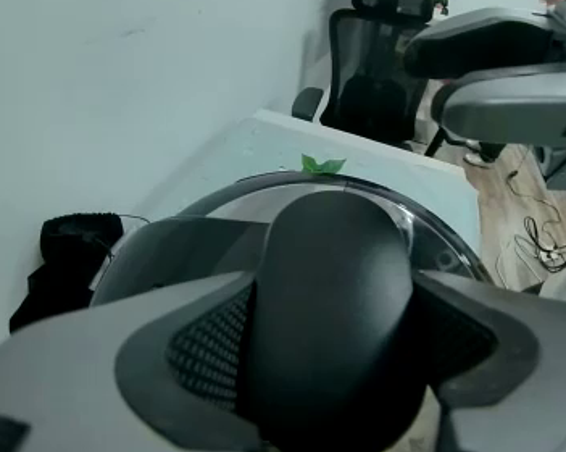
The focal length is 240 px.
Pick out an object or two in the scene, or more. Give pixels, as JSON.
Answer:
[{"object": "lid", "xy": [449, 247]}]

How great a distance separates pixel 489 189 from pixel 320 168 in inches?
70.62

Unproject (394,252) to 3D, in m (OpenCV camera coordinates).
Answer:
(0.048, 0.014, 0.103)

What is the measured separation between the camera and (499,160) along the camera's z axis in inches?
63.02

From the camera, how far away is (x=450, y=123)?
2.98 inches

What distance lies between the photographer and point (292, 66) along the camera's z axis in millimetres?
886

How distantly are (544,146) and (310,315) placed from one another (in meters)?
0.12

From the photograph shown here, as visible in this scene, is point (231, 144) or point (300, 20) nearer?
point (231, 144)

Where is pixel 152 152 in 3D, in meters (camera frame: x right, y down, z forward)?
(-0.274, -0.136, 0.473)

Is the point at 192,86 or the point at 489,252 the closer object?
the point at 192,86

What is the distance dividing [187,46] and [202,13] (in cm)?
8.1

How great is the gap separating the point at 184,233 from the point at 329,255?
8.3cm

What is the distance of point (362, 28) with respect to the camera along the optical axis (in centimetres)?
75.5

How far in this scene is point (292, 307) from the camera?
3.95 inches

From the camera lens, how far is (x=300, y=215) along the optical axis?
4.47 inches

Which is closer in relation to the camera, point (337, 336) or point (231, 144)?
point (337, 336)

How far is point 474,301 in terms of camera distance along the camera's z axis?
0.07 meters

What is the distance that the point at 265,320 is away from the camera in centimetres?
10.1
